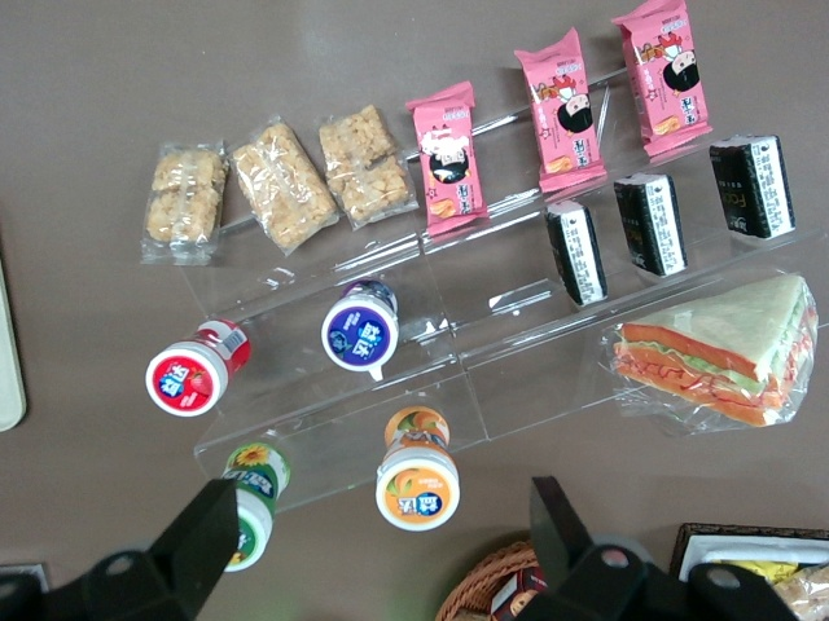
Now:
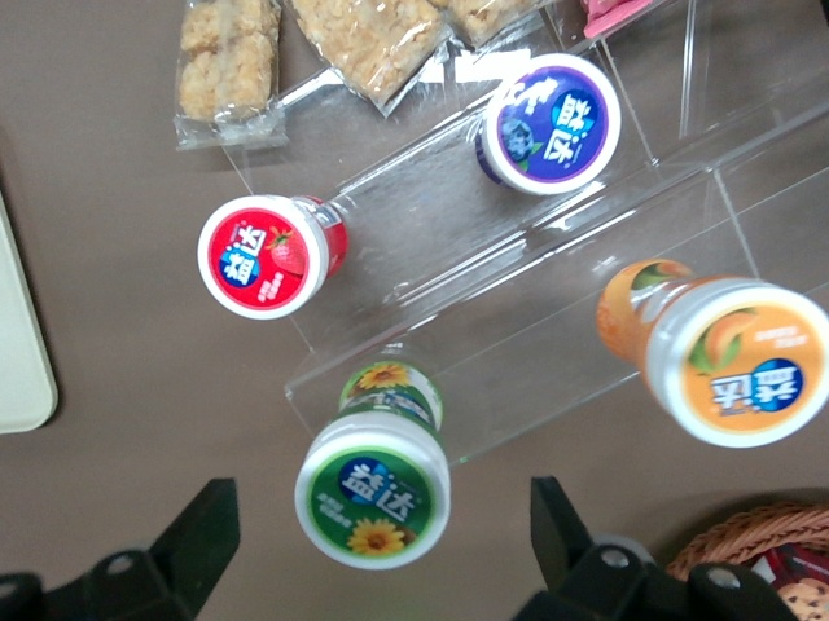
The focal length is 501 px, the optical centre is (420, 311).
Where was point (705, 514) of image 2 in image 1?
[495, 539]
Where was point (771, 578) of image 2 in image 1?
[513, 590]
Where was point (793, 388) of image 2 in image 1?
[436, 506]
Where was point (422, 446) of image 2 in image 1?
[254, 511]
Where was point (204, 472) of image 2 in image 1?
[135, 473]
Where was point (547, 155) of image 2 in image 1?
[354, 351]
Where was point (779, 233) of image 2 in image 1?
[558, 362]
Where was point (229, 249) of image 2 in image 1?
[165, 376]
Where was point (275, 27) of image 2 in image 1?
[222, 179]
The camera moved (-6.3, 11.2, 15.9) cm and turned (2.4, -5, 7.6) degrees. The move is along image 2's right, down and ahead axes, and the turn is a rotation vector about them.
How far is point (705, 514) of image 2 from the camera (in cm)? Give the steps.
Same point in image 1: (495, 539)
Lens distortion: small
Without the rotation = (495, 539) rotated by (-2.4, 5, -7.6) degrees = (575, 554)
Shift in x = 575 - 705 = -130 px
Pixels from centre = 575 - 420 = 155 px
Depth = (focal length * move right - pixels from centre * move ahead) / shift = (501 * (-6.3) - 155 * 15.9) / (-130) = (-3156.3 - 2464.5) / (-130) = -5620.8 / (-130) = 43.2 cm
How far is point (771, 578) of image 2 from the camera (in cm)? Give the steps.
Same point in image 1: (513, 590)
Lens distortion: small
Without the rotation = (513, 590) rotated by (-2.4, 5, -7.6) degrees = (602, 607)
Shift in x = 602 - 771 = -169 px
Pixels from centre = 602 - 420 = 182 px
Depth = (focal length * move right - pixels from centre * move ahead) / shift = (501 * (-6.3) - 182 * 15.9) / (-169) = (-3156.3 - 2893.8) / (-169) = -6050.1 / (-169) = 35.8 cm
